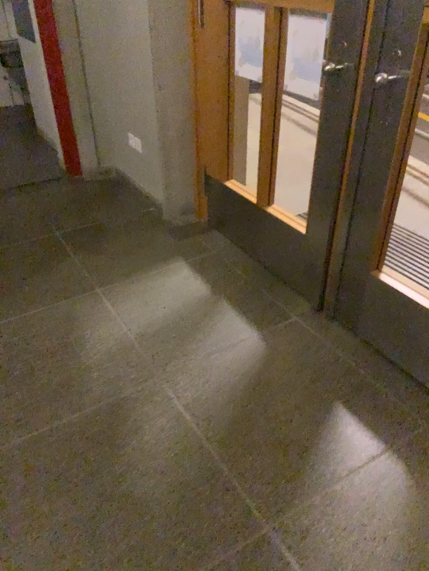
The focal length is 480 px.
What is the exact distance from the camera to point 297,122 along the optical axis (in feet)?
13.6

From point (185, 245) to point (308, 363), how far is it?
1.09 meters

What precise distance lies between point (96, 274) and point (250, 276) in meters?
0.79

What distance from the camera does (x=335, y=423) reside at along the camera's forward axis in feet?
5.41

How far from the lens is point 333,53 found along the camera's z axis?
5.41 feet

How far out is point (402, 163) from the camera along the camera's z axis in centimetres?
159

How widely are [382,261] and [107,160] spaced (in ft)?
7.78

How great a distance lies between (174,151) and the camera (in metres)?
2.75

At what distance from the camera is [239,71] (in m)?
2.17

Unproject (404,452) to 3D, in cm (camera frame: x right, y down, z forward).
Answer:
(62, 56, 154)

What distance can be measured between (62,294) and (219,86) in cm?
126

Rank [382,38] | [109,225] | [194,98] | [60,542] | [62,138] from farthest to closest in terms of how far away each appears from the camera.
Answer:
[62,138] > [109,225] > [194,98] > [382,38] > [60,542]

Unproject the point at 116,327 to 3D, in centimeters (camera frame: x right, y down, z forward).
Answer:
(-43, 21, 209)

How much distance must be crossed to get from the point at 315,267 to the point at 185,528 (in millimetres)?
1177

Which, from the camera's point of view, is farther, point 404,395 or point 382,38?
point 404,395

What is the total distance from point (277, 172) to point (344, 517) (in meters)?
2.78

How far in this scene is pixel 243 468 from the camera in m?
1.51

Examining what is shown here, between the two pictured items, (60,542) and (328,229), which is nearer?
(60,542)

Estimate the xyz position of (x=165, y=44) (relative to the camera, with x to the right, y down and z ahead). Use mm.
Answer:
(-246, -1198, 2432)

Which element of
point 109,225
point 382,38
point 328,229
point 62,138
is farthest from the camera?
point 62,138

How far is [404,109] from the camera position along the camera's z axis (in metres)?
1.49

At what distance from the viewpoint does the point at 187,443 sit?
1.59 metres

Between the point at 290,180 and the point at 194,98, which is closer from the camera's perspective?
the point at 194,98
